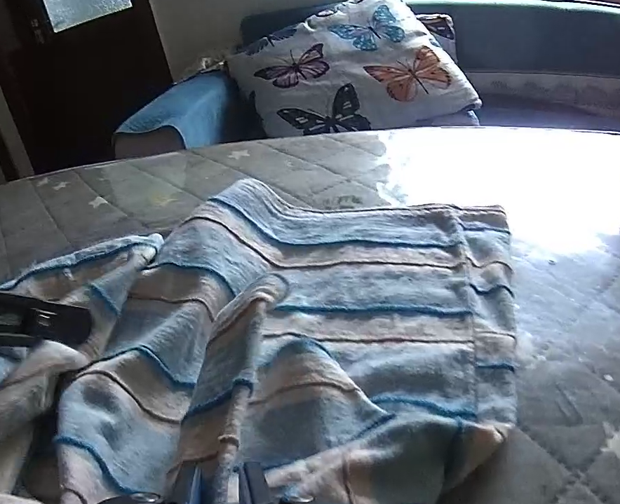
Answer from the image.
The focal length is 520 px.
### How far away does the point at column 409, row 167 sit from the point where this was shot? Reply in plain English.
The distance between the lens and the point at column 409, row 167 is 43.0 cm.

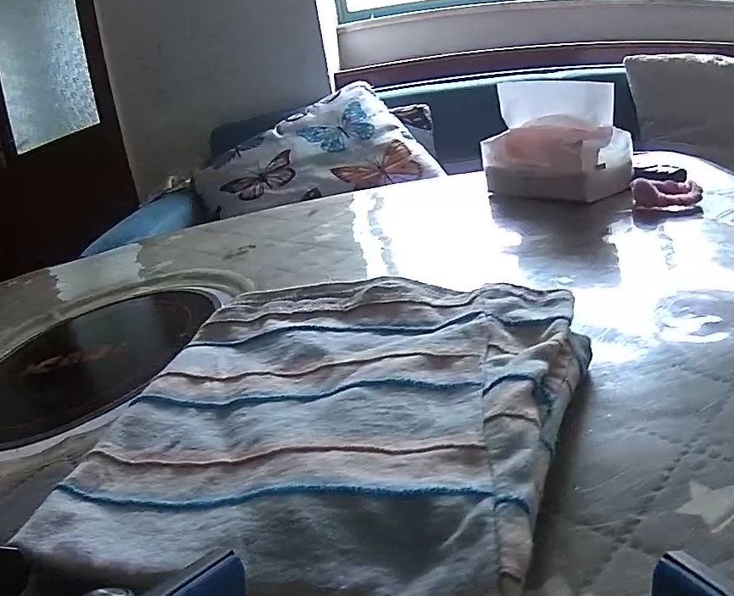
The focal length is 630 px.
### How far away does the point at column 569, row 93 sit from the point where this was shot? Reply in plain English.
The distance between the lens and the point at column 569, row 93 is 54.7 cm.

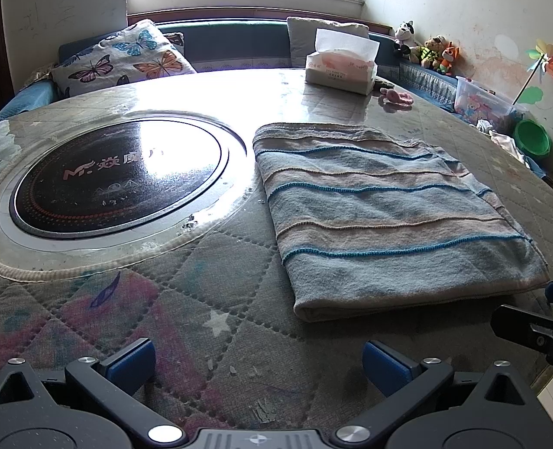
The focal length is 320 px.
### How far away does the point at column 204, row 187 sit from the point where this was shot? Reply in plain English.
The distance between the lens and the point at column 204, row 187 is 26.3 cm.

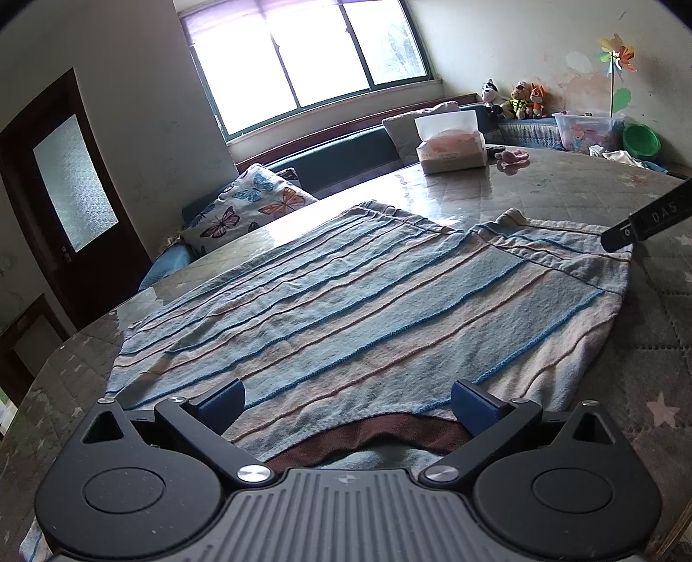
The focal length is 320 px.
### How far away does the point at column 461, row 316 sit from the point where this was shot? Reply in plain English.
The distance between the lens and the point at column 461, row 316 is 20.4 cm.

